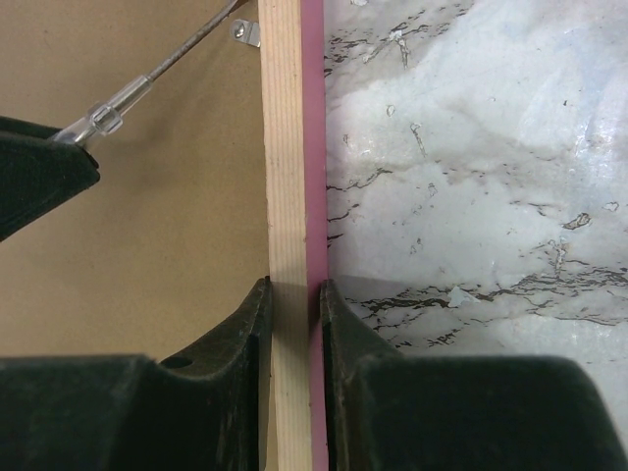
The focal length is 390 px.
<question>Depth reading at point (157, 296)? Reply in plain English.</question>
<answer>Relative to the camera, point (157, 296) sits at a depth of 17.8 centimetres.</answer>
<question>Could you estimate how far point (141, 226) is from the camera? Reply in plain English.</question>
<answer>By my estimate, point (141, 226) is 17.5 centimetres from the camera.</answer>
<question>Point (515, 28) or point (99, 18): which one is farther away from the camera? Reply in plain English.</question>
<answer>Of point (515, 28) and point (99, 18), the one farther from the camera is point (99, 18).</answer>
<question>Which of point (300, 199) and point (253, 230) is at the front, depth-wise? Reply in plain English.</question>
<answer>In this photo, of point (300, 199) and point (253, 230), the one closer to the camera is point (300, 199).</answer>
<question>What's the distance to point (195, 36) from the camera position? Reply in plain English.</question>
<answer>Point (195, 36) lies at roughly 14.7 centimetres from the camera.</answer>
